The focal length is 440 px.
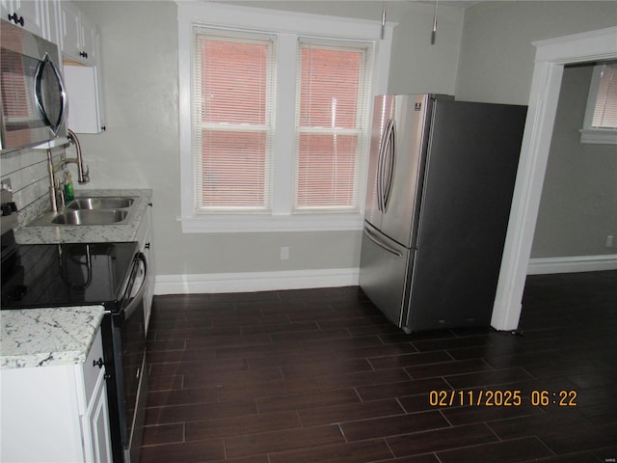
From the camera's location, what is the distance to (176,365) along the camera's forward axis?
2.78 meters

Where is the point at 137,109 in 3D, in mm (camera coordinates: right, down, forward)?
(-1320, -941, 3424)

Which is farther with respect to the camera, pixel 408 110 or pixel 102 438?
pixel 408 110

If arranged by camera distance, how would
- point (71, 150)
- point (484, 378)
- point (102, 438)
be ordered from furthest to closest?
point (71, 150), point (484, 378), point (102, 438)

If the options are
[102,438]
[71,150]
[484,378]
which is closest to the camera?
[102,438]

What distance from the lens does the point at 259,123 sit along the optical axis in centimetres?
372

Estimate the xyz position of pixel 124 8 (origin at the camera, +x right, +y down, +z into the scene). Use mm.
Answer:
(-1340, -1629, 3238)

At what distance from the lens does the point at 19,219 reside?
2.41 metres

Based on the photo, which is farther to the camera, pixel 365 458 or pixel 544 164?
pixel 544 164

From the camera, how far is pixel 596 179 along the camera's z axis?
15.0 ft

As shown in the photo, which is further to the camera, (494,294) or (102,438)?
(494,294)

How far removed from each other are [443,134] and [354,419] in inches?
74.9

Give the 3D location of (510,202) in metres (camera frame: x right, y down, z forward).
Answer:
(1.49, -0.22, 3.27)

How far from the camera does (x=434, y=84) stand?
3.98 metres

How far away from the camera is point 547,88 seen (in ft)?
9.85

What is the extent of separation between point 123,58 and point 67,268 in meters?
2.09

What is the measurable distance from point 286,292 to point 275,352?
103cm

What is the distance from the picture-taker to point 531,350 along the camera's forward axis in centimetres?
317

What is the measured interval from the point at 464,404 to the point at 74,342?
2.12 meters

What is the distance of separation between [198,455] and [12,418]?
1019 mm

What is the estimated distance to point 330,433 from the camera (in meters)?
2.27

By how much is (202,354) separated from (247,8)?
257 cm

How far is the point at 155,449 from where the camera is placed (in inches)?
82.7
